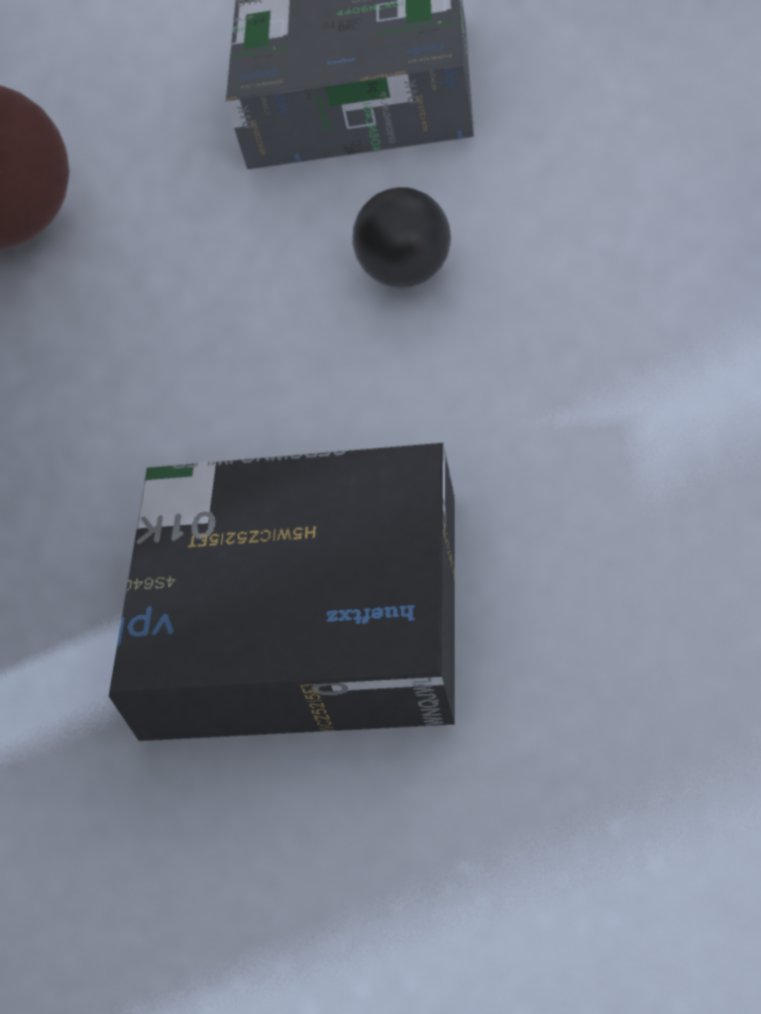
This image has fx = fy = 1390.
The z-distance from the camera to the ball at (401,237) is 42.9 cm.
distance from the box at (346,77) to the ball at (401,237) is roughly 8.0 cm
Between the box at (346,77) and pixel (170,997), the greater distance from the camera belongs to the box at (346,77).
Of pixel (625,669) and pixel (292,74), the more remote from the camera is pixel (292,74).
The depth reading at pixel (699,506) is 38.3 cm.
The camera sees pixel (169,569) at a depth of 36.8 cm.
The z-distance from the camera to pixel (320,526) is 36.8 cm.
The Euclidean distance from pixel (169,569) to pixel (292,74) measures 20.2 cm.
